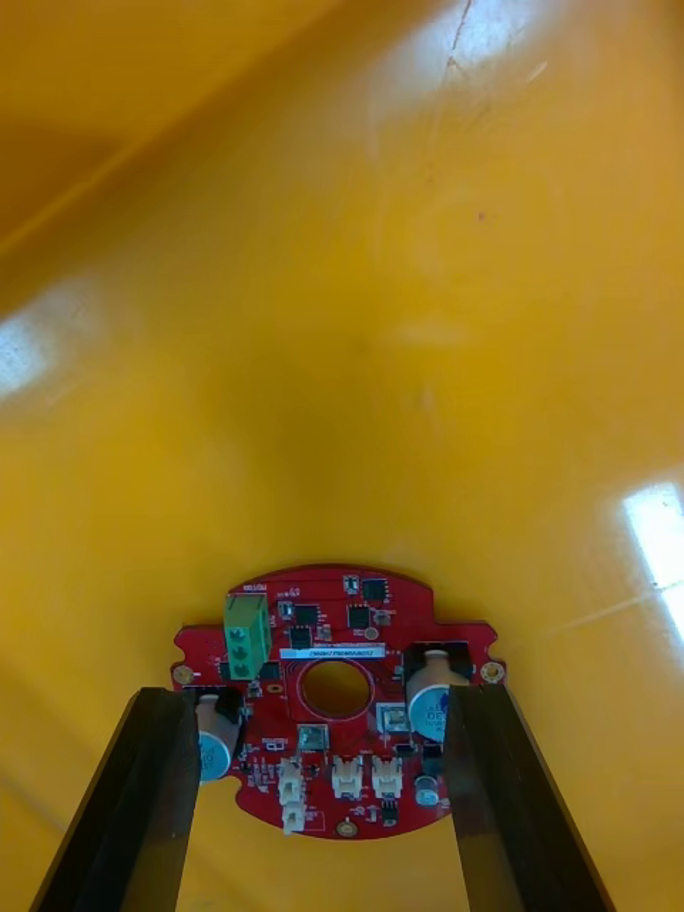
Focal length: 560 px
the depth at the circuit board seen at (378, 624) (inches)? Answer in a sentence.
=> From the viewpoint of this photo, the circuit board seen at (378, 624) is 5.7 in away.
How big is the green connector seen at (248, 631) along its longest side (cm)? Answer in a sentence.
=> The actual length of the green connector seen at (248, 631) is close to 2.1 cm.
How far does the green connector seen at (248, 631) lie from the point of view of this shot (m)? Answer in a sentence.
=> In this image, the depth of the green connector seen at (248, 631) is roughly 0.134 m.
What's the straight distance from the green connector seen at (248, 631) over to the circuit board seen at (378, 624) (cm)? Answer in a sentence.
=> The distance from the green connector seen at (248, 631) to the circuit board seen at (378, 624) is 3.4 cm.
